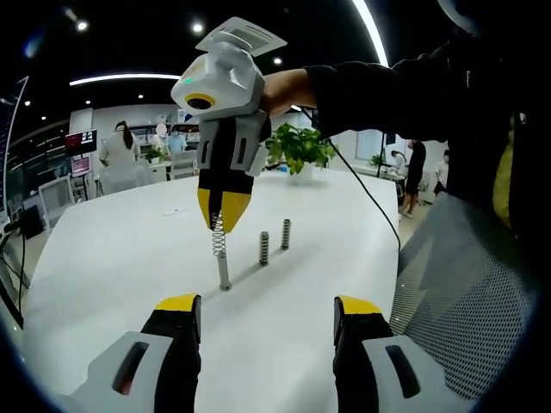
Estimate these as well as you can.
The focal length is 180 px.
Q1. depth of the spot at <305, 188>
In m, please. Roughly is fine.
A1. About 0.88 m

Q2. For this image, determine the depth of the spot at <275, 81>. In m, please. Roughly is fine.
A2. About 0.17 m

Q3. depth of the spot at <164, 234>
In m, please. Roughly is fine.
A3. About 0.37 m

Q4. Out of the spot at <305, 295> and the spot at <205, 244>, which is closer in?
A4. The spot at <305, 295>

